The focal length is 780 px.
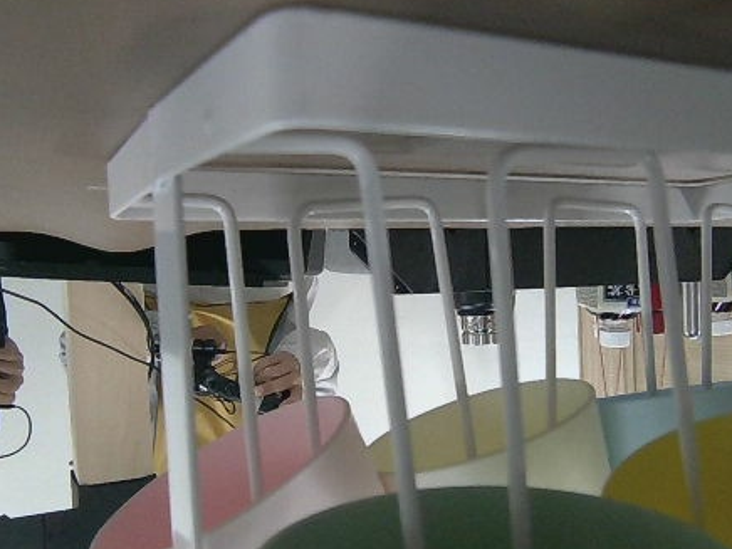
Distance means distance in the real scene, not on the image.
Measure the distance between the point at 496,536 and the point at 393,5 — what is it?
106 millimetres

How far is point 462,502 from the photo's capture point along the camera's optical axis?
6.19 inches

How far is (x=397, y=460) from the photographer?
0.137m

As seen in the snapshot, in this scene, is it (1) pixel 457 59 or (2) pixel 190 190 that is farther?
(2) pixel 190 190

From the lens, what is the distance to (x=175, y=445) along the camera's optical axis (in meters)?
0.150

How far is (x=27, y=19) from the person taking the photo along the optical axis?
0.100 metres

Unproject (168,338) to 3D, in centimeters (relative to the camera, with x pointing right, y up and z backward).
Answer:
(-3.9, -1.3, -15.4)

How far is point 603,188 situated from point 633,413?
8.6 cm

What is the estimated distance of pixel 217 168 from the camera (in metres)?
0.225

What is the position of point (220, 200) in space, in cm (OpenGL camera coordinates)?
(-3.6, 1.8, -19.9)

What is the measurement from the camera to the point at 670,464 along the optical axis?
0.595 feet

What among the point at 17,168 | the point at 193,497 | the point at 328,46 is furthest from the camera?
the point at 17,168

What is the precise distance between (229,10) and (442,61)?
29mm

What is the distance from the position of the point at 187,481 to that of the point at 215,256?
1.289 ft

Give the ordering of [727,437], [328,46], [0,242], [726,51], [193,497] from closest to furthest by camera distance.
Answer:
[328,46] → [726,51] → [193,497] → [727,437] → [0,242]

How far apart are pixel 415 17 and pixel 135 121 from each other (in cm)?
8.0

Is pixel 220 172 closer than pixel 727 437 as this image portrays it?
No

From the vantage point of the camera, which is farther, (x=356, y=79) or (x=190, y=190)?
(x=190, y=190)

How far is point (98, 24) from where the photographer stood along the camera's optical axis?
103mm

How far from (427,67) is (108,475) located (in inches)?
41.22

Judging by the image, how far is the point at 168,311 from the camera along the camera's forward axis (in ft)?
0.505

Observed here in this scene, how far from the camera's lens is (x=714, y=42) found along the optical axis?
119 millimetres

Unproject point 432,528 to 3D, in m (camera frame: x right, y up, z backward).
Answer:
(0.014, -0.052, -0.157)
